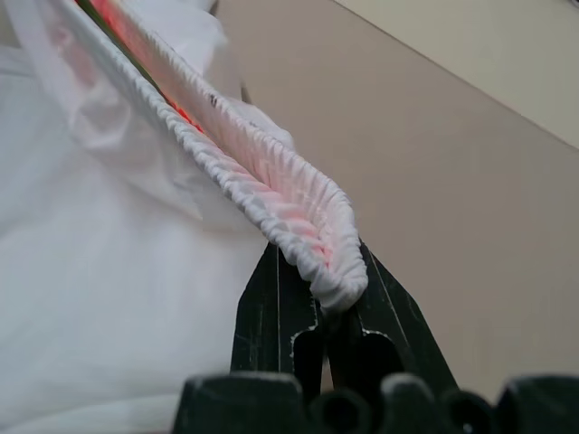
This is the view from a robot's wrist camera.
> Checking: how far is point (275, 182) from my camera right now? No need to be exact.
9 cm
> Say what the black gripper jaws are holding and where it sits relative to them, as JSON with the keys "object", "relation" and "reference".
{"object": "gathered edge of white fabric", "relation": "between", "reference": "black gripper jaws"}
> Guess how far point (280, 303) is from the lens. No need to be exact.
6 cm
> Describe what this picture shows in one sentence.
A black gripper is pinching the gathered, stretchy edge of a piece of white fabric, with a plain beige surface behind it.
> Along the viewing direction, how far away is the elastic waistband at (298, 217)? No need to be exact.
8 cm
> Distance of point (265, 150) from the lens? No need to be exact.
9 cm
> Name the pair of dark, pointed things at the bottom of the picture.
black gripper jaws
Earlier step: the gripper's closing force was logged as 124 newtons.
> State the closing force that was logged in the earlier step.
The logged closing force was 124 newtons.
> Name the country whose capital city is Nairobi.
Kenya
